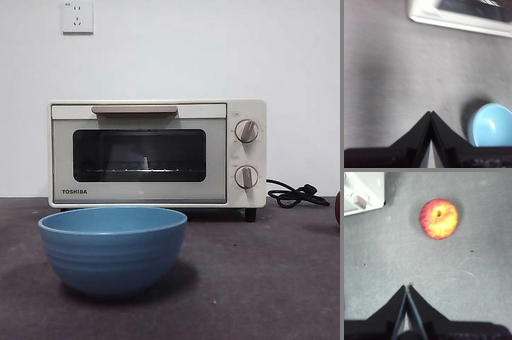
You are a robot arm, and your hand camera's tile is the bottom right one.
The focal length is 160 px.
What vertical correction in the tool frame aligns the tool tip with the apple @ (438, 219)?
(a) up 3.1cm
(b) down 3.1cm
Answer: a
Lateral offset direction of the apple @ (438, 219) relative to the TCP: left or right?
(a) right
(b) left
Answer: a
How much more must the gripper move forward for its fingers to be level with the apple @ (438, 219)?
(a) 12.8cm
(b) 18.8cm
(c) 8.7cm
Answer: b
